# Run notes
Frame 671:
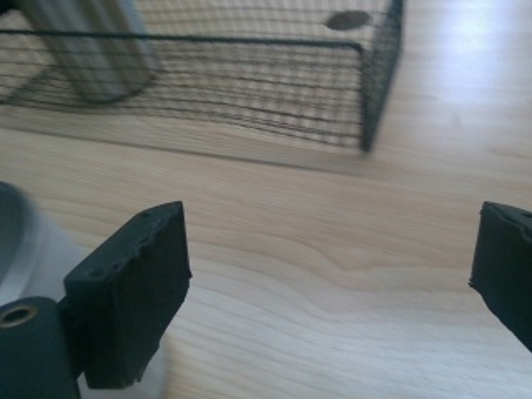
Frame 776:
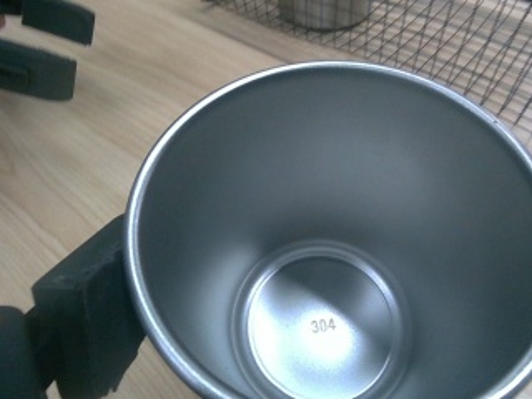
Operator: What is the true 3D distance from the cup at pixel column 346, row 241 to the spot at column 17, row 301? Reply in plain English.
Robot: I'd say 17.3 cm.
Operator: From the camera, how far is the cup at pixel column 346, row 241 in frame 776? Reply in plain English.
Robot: 11.4 cm, roughly.
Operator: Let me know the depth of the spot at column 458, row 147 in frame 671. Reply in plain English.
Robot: Looks like 23.0 cm.
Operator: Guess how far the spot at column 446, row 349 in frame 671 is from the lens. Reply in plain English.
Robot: Depth: 15.4 cm.
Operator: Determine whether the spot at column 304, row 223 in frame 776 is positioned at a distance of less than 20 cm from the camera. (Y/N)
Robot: Y
